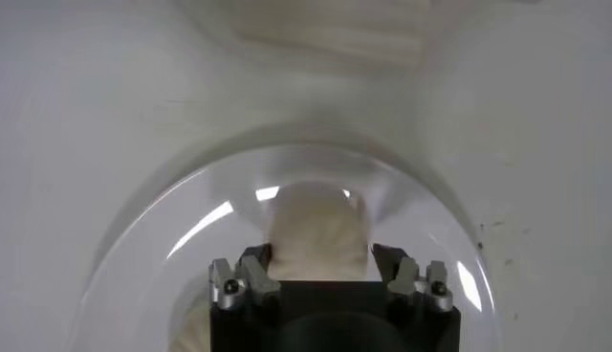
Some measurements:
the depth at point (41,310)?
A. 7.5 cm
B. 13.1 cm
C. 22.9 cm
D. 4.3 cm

C. 22.9 cm

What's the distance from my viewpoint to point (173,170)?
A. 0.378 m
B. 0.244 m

B. 0.244 m

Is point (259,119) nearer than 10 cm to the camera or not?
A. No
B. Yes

A. No

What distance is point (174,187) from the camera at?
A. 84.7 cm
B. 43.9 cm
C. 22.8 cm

C. 22.8 cm

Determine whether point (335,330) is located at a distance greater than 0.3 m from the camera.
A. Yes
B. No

B. No

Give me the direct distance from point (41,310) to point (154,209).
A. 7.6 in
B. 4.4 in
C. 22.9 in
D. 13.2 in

B. 4.4 in

